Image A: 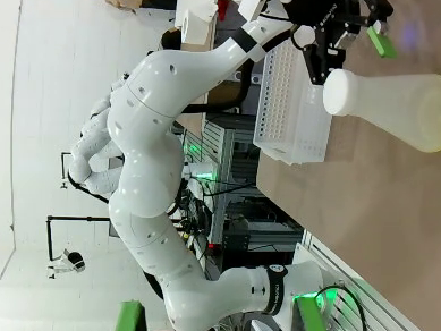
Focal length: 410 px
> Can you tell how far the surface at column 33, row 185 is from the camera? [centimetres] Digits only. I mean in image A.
481
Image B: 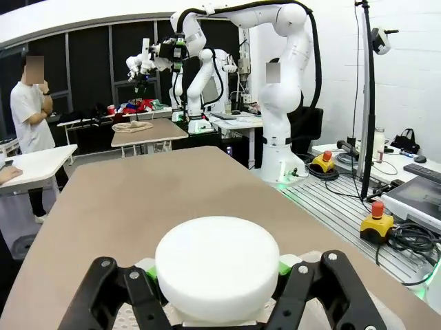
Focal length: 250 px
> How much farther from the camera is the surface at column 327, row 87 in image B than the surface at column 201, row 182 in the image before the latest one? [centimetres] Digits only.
102
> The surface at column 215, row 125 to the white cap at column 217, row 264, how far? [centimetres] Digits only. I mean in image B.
209
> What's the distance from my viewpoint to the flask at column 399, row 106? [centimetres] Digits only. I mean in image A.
44
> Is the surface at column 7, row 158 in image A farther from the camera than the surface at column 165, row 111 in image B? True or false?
true
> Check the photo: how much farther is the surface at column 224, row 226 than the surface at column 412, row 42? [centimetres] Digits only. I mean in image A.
170
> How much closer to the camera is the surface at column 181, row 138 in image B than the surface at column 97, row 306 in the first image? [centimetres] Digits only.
219
